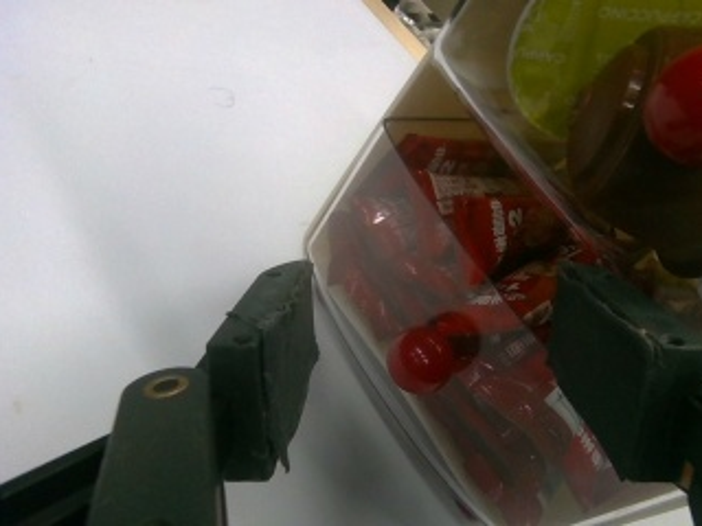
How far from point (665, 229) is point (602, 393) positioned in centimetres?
3.6

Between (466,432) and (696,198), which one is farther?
(466,432)

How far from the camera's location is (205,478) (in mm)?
52

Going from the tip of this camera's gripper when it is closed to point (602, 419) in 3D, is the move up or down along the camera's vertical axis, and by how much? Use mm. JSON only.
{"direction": "down", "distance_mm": 20}

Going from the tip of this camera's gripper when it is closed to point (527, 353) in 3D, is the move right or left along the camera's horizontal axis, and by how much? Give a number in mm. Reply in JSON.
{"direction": "right", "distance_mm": 22}

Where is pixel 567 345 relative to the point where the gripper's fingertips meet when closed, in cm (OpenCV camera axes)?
(2.3, 0.9, -2.4)

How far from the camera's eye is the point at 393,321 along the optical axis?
0.483 ft

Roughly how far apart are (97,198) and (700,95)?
0.585 ft

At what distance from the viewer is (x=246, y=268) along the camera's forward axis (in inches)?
7.33

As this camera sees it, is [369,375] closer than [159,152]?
Yes

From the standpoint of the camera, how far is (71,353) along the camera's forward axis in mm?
140

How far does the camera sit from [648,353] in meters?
0.07

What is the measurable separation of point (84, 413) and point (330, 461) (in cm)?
7.2

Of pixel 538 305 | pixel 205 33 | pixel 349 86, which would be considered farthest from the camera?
pixel 349 86

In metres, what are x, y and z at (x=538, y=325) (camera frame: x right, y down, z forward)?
(0.041, 0.014, 0.102)

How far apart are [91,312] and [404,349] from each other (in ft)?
0.32

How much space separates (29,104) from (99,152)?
3.1cm

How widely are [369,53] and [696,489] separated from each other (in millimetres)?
358

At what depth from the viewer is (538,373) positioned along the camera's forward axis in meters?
0.10

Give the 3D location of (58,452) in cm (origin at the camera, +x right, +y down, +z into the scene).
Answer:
(-7.3, 4.7, 12.5)

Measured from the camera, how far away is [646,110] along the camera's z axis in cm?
7.0

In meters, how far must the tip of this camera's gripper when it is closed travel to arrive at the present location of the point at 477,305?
0.02

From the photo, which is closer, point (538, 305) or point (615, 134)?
point (615, 134)

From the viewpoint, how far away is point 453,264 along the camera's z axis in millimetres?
130

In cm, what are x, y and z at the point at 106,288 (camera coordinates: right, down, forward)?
(-7.7, 0.8, 15.7)

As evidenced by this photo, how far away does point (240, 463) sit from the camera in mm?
74

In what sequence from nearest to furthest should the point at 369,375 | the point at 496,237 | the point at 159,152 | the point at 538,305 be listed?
the point at 538,305 < the point at 496,237 < the point at 369,375 < the point at 159,152
